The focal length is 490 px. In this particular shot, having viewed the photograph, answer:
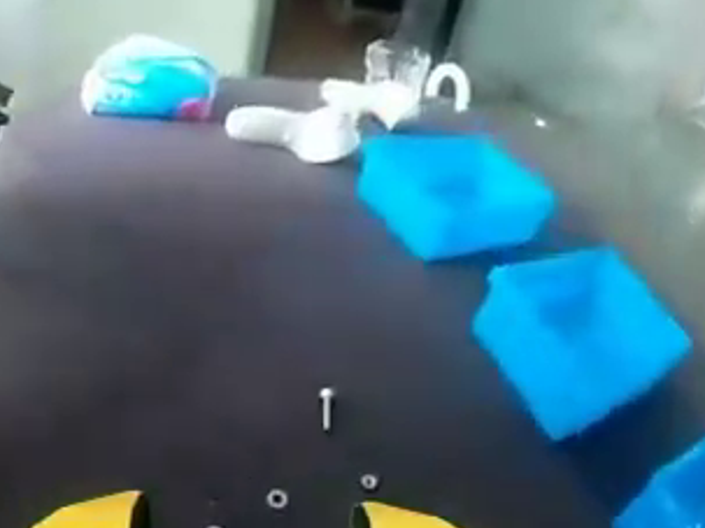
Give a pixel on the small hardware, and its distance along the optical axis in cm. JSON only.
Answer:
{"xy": [275, 498], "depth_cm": 21.8}

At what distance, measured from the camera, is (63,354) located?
240 mm

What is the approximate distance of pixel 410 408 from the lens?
284 mm

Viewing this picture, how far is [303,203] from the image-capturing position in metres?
0.424

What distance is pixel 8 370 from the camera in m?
0.219

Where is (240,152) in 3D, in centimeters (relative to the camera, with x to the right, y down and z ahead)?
(-10.8, -11.1, 46.8)

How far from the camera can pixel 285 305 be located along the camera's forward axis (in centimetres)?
32.2

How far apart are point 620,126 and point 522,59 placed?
0.676ft

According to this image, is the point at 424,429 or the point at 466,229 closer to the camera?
the point at 424,429

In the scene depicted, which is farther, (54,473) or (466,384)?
(466,384)

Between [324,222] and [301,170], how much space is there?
0.276 ft

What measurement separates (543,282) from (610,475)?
0.154 meters

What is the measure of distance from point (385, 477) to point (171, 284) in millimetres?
181

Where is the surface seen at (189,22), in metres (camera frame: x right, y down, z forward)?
(-0.527, -0.840, 1.481)

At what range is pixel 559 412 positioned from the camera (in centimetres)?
28.7

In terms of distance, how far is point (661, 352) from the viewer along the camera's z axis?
1.105ft

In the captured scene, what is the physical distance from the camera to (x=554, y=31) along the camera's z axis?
631 mm

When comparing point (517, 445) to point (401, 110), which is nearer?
point (517, 445)
